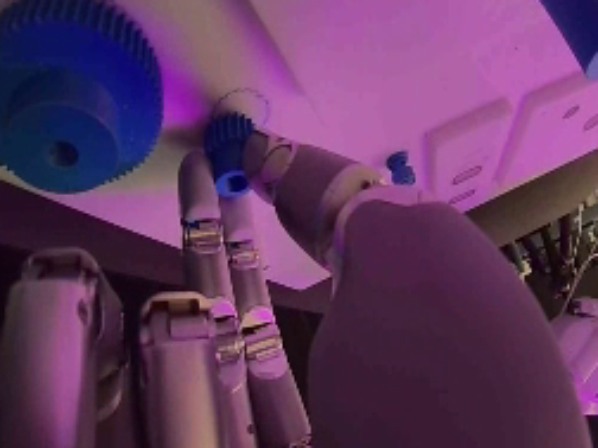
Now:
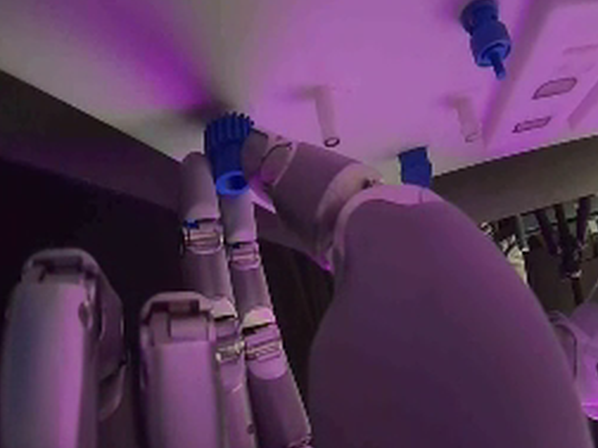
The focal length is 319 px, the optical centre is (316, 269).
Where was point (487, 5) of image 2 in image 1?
[398, 156]
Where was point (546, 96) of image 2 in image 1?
[463, 180]
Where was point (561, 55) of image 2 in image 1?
[459, 161]
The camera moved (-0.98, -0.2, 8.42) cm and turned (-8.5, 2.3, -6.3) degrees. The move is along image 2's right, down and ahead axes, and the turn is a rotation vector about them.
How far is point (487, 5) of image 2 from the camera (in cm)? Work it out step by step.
Same point in image 1: (398, 156)
Lens distortion: too large to triangulate
Estimated depth ≈ 8.3 cm
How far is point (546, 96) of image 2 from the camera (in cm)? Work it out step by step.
Same point in image 1: (463, 180)
Lens distortion: too large to triangulate
Estimated depth ≈ 12.7 cm
